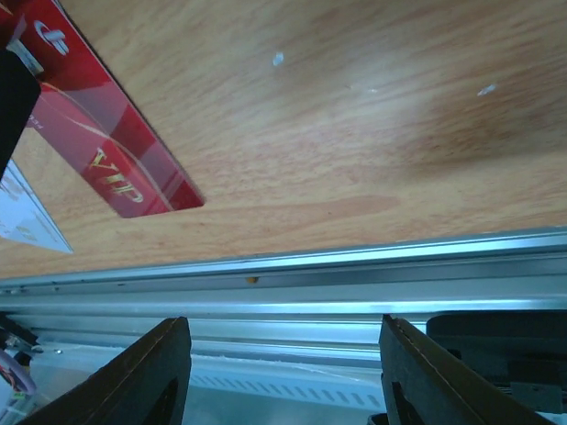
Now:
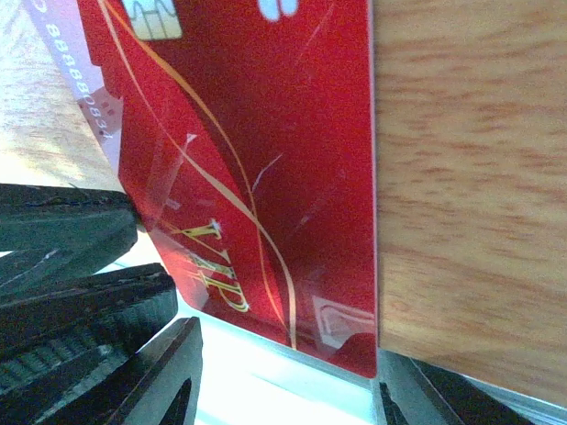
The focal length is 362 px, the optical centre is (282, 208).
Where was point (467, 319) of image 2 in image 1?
[285, 225]
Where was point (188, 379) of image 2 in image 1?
on the gripper
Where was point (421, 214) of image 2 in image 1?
[248, 194]
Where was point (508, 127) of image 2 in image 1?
[249, 165]
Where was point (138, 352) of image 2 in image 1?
on the gripper
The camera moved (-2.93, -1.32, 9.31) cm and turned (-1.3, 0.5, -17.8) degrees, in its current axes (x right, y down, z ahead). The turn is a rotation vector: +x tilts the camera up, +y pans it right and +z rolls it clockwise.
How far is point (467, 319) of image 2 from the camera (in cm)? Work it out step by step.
Match in image 1: (285, 225)
Lens distortion: small
With the camera's turn undone = (285, 225) rotated by (1.3, -0.5, 17.8) degrees = (278, 217)
Parallax in x = 278 - 467 = -189 px
Pixels from centre = 278 - 282 = -4 px
Depth = (focal length * move right - pixels from centre * move ahead) / parallax = (362 * (-2.93) - (-4) * 9.31) / (-189) = (-1060.66 - (-37.24)) / (-189) = -1023.42 / (-189) = 5.4 cm
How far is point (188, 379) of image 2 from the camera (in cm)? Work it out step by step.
Match in image 1: it moves with the camera, so can't triangulate
Depth ≈ 8.9 cm
